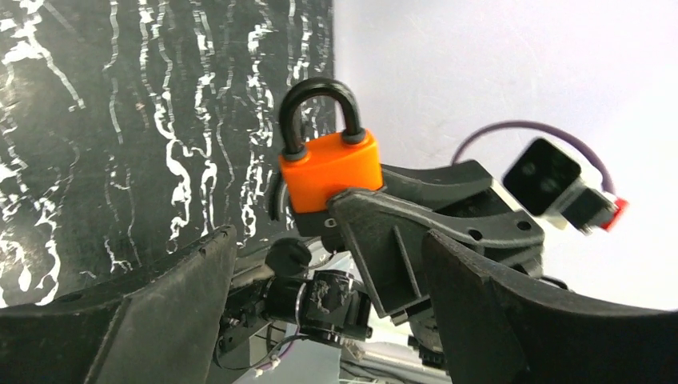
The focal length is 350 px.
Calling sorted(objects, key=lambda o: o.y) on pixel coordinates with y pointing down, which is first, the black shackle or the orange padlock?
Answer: the black shackle
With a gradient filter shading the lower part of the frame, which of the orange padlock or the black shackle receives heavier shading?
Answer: the orange padlock
